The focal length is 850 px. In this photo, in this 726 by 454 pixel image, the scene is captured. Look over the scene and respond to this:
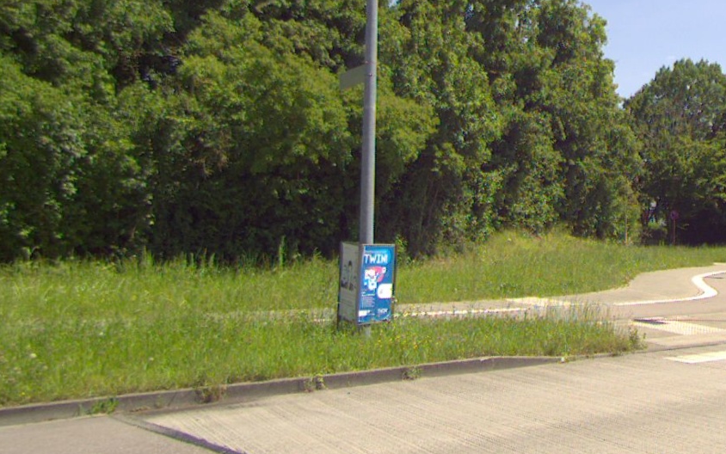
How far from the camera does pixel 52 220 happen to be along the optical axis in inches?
706

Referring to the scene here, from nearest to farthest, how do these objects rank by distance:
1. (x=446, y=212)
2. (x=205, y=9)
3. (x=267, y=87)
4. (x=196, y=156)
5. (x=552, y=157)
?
(x=267, y=87) < (x=196, y=156) < (x=205, y=9) < (x=446, y=212) < (x=552, y=157)

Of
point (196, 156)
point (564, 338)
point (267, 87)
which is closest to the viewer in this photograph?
point (564, 338)

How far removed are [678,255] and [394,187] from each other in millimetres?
13833

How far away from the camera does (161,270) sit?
1600cm

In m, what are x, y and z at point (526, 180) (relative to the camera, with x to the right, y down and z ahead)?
(4.98, -1.35, 25.40)

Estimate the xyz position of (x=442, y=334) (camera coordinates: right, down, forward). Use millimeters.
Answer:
(933, 1191, 9815)

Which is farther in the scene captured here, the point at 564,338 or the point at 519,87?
the point at 519,87

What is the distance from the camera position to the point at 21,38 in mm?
19840

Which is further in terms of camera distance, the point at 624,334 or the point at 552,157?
the point at 552,157

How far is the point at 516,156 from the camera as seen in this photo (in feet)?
86.0

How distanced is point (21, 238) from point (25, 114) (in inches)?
97.8

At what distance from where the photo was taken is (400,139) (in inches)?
728

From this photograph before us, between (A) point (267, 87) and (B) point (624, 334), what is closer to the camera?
(B) point (624, 334)

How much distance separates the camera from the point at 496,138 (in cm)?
2538

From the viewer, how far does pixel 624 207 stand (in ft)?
111

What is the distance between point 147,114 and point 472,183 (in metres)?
9.83

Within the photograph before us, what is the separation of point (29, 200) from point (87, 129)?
1.66 m

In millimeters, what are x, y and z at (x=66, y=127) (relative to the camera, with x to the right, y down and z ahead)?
(-5416, -1815, 17221)

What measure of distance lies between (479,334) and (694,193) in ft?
212

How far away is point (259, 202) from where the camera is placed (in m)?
19.5

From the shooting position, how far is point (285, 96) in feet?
57.2

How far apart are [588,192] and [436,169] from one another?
44.3 feet
